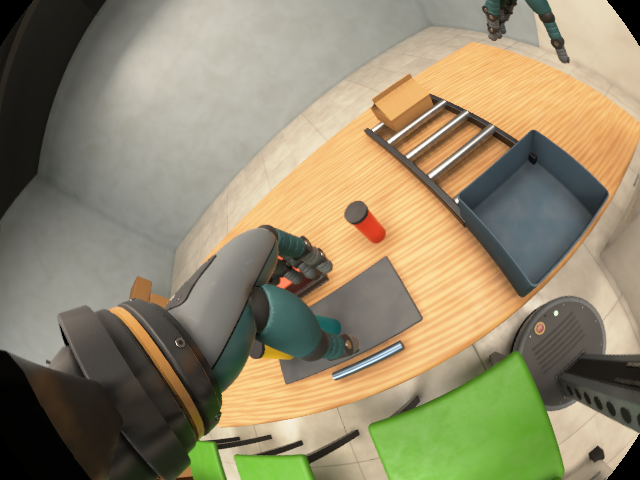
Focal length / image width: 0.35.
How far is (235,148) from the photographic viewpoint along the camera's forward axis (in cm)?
293.5

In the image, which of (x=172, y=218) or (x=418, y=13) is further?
(x=172, y=218)

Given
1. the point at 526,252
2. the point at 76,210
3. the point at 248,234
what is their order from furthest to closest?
the point at 76,210 > the point at 526,252 > the point at 248,234

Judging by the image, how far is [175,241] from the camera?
146.34 inches

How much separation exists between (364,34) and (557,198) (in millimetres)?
3353

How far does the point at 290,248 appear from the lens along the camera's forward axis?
16.0 centimetres

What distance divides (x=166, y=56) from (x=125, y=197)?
7.558ft

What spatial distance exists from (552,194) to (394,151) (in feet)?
1.183

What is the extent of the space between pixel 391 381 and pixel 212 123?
10.778 ft

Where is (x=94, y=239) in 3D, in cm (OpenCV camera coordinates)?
(-363.8, -0.8, 233.3)

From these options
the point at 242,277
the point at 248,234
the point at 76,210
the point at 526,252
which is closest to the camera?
the point at 242,277

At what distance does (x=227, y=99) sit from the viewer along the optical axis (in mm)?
2379

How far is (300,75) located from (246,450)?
4.091 metres

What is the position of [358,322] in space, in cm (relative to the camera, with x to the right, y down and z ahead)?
(7.0, 15.0, 38.6)

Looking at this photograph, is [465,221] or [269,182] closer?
[465,221]

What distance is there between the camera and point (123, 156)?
2263 millimetres

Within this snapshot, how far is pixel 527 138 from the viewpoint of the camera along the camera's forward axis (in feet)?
0.797

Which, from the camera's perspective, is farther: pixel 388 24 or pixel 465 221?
pixel 388 24

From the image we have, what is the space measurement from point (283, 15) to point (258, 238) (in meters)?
3.206

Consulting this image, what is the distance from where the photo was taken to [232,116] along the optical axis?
257.7 cm

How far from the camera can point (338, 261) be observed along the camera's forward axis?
48.0 cm

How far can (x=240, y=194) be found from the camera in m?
2.840

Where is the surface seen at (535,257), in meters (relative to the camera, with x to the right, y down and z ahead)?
(0.341, 0.028, 0.240)
